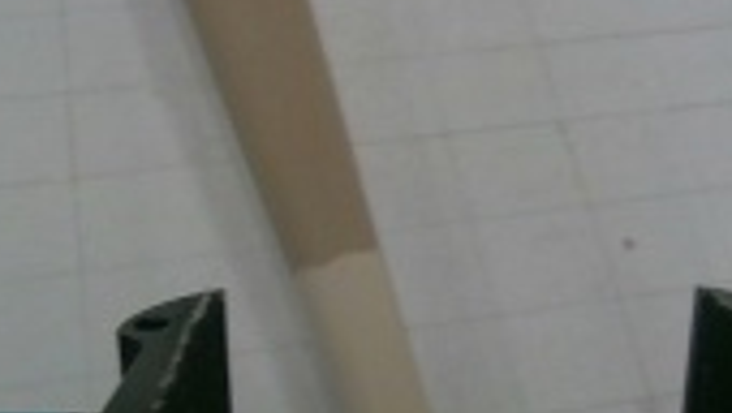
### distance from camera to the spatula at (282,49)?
The distance from the camera to the spatula at (282,49) is 183 millimetres.

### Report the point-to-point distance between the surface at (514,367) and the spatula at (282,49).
The vector from the surface at (514,367) to the spatula at (282,49) has a length of 74 millimetres.

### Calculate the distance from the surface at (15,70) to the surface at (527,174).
The distance separating the surface at (15,70) and the surface at (527,174) is roughly 102 millimetres.

